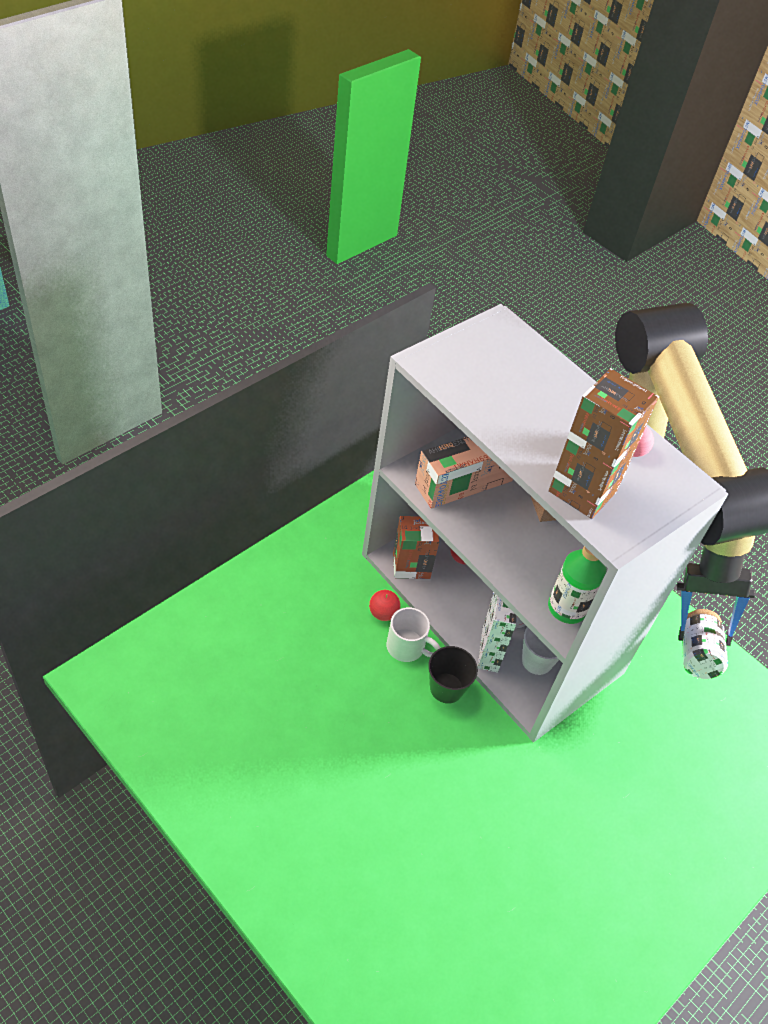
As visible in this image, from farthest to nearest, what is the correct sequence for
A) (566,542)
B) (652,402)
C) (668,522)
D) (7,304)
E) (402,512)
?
(7,304), (402,512), (566,542), (668,522), (652,402)

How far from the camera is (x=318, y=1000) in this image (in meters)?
1.519

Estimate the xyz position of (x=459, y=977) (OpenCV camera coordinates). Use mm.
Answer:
(117, 719, 1560)

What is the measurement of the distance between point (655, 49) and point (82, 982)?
336.3 centimetres

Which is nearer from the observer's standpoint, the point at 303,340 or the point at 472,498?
the point at 472,498

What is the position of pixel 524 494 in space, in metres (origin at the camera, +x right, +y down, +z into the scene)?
(0.253, -0.032, 1.819)

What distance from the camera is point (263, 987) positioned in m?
2.266

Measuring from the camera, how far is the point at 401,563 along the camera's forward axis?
1958 millimetres

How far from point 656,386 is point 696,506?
11.37 inches

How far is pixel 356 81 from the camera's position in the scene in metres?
3.322

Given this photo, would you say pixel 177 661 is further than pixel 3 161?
No

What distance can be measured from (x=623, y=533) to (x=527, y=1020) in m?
0.756

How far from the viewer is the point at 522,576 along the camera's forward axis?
1704mm

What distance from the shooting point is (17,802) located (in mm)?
2468

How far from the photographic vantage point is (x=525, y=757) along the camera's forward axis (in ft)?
5.911

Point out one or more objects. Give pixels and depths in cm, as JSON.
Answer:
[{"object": "cup", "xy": [451, 673], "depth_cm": 188.5}]

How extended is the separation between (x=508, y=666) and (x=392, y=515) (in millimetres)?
366

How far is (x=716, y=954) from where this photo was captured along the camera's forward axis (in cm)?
241.3
